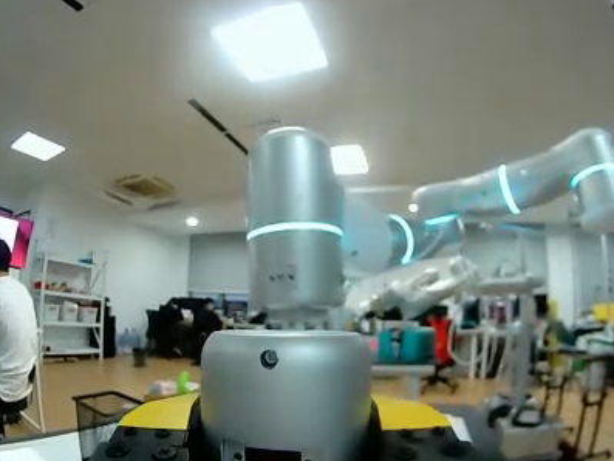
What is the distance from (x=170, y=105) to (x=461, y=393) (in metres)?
4.325

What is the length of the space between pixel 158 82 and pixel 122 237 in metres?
3.716

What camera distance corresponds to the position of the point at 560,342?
1.804m

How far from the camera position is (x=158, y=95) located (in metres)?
2.354

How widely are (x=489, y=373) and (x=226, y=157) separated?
468.4cm

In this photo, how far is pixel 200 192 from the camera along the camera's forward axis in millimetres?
4534

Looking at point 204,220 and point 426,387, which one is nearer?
point 426,387

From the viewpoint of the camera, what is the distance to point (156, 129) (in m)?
2.856

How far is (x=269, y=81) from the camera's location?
2.304m

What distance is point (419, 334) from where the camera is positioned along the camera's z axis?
5.080 ft

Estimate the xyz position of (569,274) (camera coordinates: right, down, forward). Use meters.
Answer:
(3.586, 0.500, 3.367)

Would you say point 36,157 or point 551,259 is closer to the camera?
point 36,157

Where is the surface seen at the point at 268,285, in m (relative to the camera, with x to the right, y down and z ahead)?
(-0.036, 0.051, 0.303)

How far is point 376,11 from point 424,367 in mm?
1989

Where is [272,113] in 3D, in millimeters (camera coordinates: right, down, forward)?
(-288, -1030, 2745)

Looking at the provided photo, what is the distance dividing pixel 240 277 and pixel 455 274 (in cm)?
468.0

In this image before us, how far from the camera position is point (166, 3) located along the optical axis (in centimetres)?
148.3

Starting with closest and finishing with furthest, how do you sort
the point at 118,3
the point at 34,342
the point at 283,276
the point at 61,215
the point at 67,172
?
the point at 283,276 < the point at 34,342 < the point at 118,3 < the point at 67,172 < the point at 61,215

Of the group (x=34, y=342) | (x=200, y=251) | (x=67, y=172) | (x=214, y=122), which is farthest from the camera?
(x=200, y=251)

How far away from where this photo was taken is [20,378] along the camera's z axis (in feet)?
3.174

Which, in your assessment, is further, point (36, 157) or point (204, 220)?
point (204, 220)

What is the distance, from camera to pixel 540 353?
10.347 ft

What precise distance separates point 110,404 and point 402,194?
425.9cm
